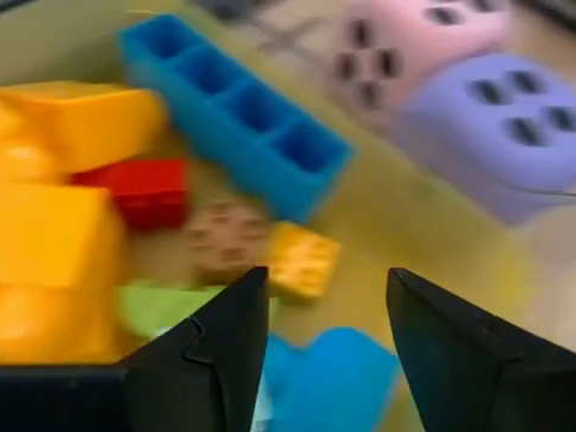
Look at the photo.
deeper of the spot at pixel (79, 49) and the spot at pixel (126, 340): The spot at pixel (79, 49)
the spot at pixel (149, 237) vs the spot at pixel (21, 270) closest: The spot at pixel (21, 270)
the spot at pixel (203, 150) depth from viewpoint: 22 cm
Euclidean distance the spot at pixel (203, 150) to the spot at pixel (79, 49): 9 cm
